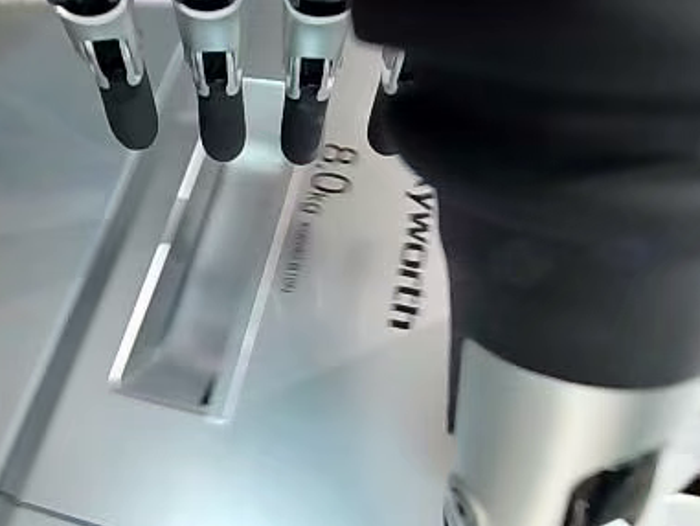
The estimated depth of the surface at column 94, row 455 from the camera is 175 millimetres.
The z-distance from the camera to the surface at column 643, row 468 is 77 millimetres.
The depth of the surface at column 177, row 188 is 216 millimetres.
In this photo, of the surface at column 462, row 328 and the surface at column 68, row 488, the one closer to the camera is the surface at column 462, row 328.
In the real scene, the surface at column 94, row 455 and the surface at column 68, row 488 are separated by 12 millimetres, point to point.
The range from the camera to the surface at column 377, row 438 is 175 millimetres.
